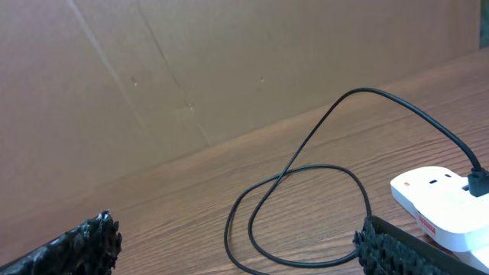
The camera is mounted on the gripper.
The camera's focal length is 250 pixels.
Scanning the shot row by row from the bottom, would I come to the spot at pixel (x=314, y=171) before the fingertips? No
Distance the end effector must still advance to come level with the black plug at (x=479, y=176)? 9.6 centimetres
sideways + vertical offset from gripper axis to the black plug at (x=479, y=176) Right: 19.0 centimetres, down: 4.0 centimetres
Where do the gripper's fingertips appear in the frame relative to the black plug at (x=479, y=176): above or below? Below
